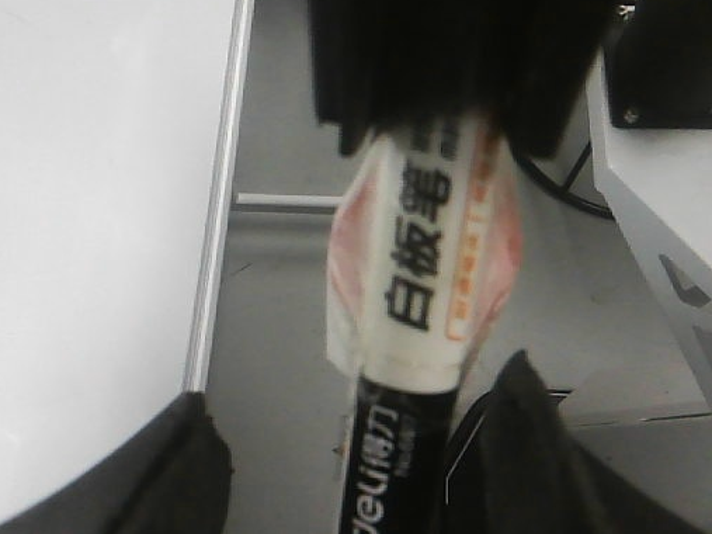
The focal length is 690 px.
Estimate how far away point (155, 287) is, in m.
0.406
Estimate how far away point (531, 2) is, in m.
0.079
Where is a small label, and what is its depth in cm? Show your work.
Pixel: (396, 456)
Endpoints: (347, 471), (437, 485)
Apparent size = sqrt((437 - 347)**2 + (485 - 471)**2) = 91 px
Physical size ~ 1.4 cm
Distance = focal length * physical size / apparent size = 690 * 1.4 / 91 = 10.6 cm
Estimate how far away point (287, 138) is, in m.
1.249
